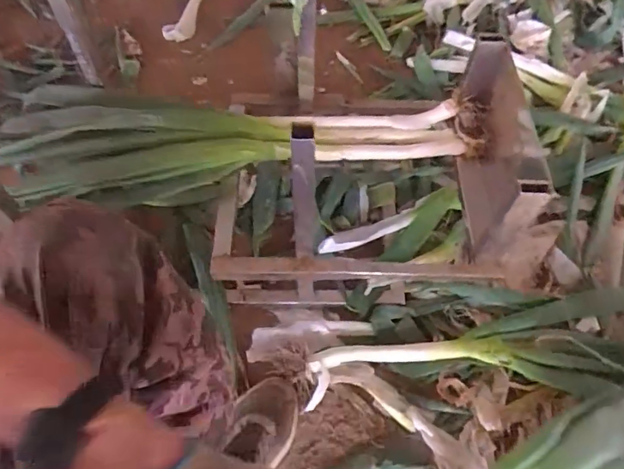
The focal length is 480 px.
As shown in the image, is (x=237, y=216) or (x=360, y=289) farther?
(x=237, y=216)

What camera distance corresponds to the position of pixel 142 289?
436 mm

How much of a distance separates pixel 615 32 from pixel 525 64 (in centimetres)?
30.6

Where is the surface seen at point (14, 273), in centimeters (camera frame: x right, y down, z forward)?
(-24.3, 3.2, 39.7)

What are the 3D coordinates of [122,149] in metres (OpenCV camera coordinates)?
(-0.305, -0.137, 0.779)

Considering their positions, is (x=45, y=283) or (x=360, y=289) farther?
(x=360, y=289)

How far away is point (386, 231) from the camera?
92.3 centimetres

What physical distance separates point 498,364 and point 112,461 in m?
0.655

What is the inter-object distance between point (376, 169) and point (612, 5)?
0.790 metres

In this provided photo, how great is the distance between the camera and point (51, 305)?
1.306ft

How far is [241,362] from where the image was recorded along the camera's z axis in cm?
85.1

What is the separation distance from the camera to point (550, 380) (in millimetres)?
791

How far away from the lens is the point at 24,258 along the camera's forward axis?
15.71 inches

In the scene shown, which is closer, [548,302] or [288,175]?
[548,302]

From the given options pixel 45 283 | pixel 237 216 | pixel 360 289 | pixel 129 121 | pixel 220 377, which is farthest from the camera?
pixel 237 216

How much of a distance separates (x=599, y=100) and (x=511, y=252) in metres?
0.461

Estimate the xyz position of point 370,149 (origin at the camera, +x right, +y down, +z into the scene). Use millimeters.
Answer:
(96, -140, 795)

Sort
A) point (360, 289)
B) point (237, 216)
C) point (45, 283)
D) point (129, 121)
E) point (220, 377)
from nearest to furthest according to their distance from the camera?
1. point (45, 283)
2. point (220, 377)
3. point (129, 121)
4. point (360, 289)
5. point (237, 216)

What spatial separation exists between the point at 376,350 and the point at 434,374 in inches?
4.03

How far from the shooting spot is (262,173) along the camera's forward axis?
0.994 meters

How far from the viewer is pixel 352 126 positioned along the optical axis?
32.14 inches

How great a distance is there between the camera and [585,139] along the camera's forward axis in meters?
1.018

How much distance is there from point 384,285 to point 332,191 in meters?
0.223
